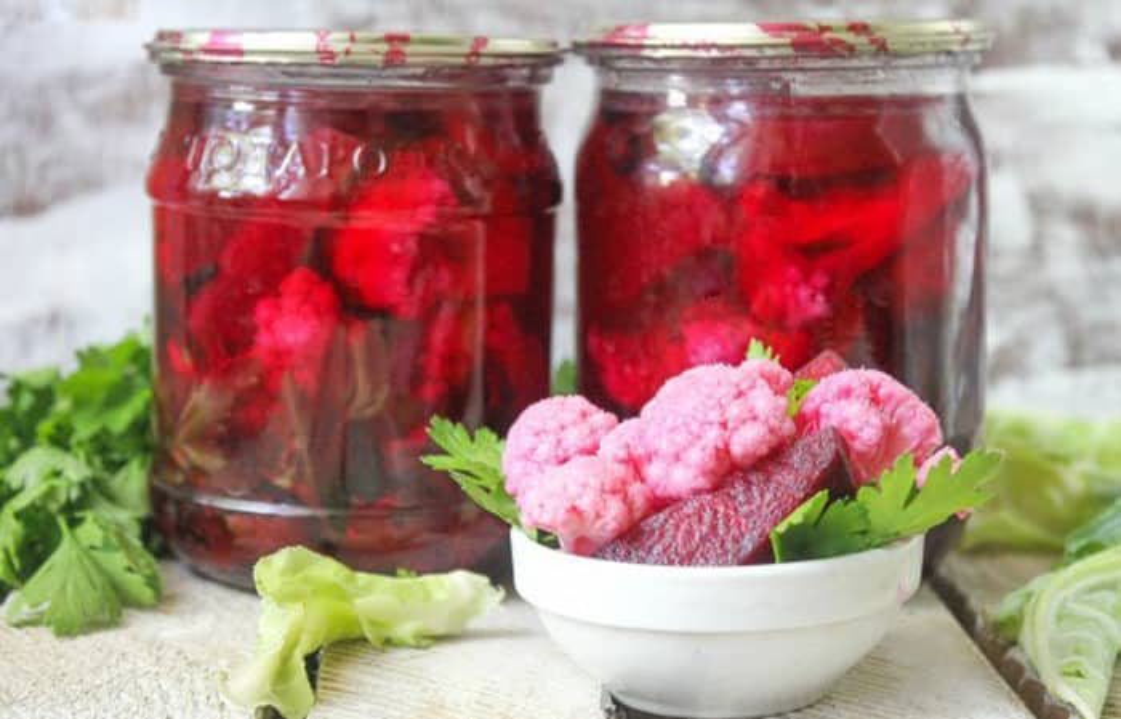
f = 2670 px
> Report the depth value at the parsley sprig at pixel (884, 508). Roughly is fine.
About 50 centimeters.
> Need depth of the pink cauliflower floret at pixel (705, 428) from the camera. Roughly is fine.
About 51 centimeters.
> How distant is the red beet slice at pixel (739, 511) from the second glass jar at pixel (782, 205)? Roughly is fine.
About 9 centimeters.
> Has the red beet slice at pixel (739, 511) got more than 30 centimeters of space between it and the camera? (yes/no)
Yes.
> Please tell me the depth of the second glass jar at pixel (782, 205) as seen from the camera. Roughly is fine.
About 57 centimeters.
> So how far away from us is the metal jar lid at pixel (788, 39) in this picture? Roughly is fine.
About 56 centimeters.
